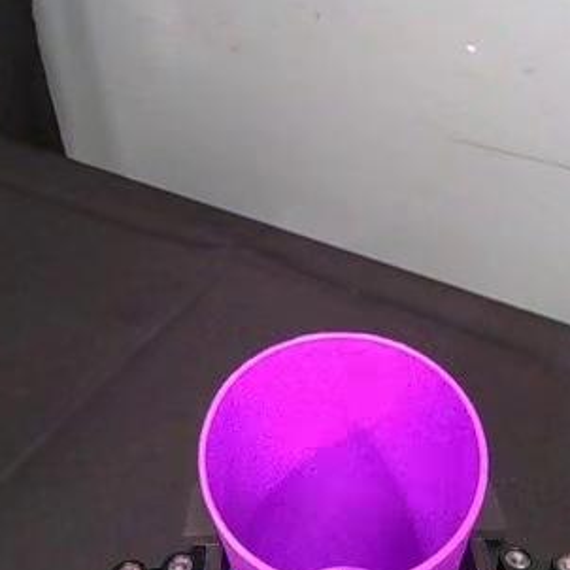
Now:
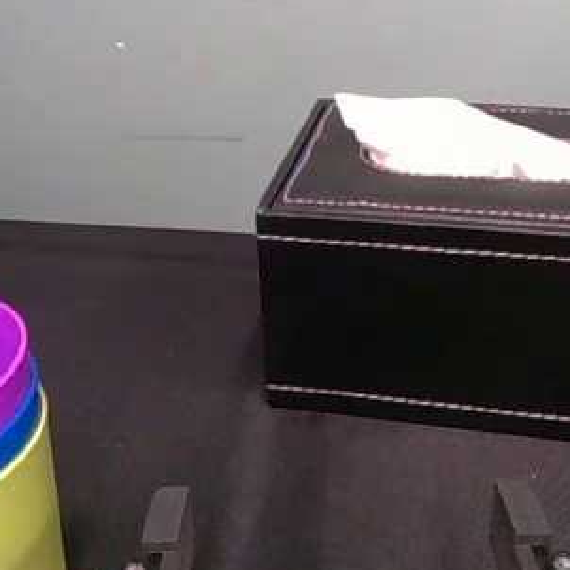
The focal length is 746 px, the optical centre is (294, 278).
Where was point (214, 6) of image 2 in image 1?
out of view
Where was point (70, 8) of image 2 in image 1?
[428, 4]
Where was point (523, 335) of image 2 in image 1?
out of view
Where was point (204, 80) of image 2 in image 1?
[554, 102]
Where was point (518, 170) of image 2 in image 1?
out of view
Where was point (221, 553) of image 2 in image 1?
out of view
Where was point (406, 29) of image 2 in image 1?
out of view
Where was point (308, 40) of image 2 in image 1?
out of view
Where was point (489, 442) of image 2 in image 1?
out of view
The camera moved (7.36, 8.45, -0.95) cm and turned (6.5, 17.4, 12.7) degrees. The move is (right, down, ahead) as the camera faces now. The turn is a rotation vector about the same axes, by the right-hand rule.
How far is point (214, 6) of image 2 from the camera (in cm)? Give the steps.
In image 1: out of view, so can't triangulate
Depth ~ 64.4 cm
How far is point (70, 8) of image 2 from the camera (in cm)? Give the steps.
In image 1: (428, 4)
Lens distortion: small
Without the rotation = (428, 4) rotated by (-6.5, -17.4, -12.7) degrees = (148, 99)
Shift in y = 99 - 8 = 91 px
Pixels from centre = 99 - 278 = -179 px
Depth = (focal length * move down - pixels from centre * move ahead) / shift = (746 * 8.45 - (-179) * (-0.95)) / 91 = (6303.7 - 170.05) / 91 = 6133.65 / 91 = 67.4 cm
